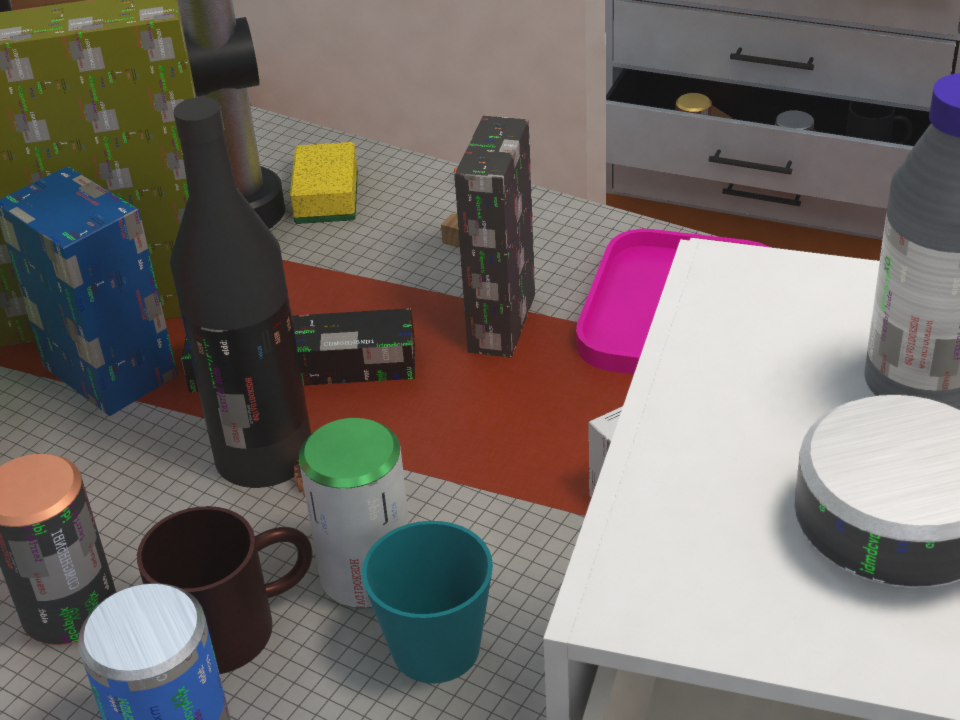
Input: Let me know the depth of the can at (x=50, y=547).
Output: 96.1cm
Input: Looking at this photo, what's the depth of the surface at (x=224, y=414)?
Output: 108.8cm
Input: What's the camera depth reading for the box at (x=88, y=288)?
Output: 113.2cm
Input: How far away does the surface at (x=651, y=281) sit from the point where this was shot?
Output: 129.9cm
Input: I'd like the distance from the camera to the bottle at (x=235, y=313).
Output: 102.7cm
Input: What's the depth of the cup at (x=429, y=585) in this frame?
Output: 100.7cm
